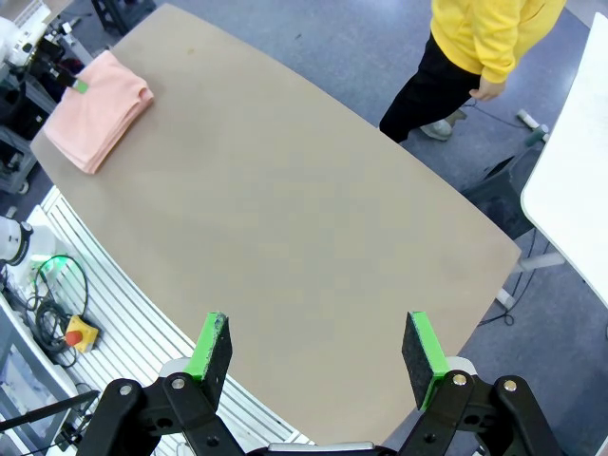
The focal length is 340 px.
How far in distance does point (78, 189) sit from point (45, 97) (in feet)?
4.17

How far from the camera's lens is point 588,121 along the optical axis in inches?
28.67

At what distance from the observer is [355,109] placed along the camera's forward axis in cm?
169.0

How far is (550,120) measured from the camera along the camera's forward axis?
1680 millimetres

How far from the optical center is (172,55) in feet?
2.57

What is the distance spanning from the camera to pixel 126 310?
813 mm

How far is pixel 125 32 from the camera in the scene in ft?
6.00

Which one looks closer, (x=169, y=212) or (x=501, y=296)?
(x=169, y=212)

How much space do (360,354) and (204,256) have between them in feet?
1.22

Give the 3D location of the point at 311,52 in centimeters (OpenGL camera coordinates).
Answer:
(3.1, 102.4, -176.8)

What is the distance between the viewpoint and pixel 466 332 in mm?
644

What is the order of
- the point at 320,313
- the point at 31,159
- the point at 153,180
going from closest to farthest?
the point at 320,313 < the point at 153,180 < the point at 31,159

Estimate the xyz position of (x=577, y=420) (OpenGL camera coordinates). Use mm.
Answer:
(1577, -1084, -1326)

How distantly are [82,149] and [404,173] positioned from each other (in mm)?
748

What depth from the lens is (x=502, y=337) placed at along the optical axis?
1.46 meters

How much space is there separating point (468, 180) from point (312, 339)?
137.7 cm

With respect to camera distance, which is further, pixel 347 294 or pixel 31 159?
pixel 31 159
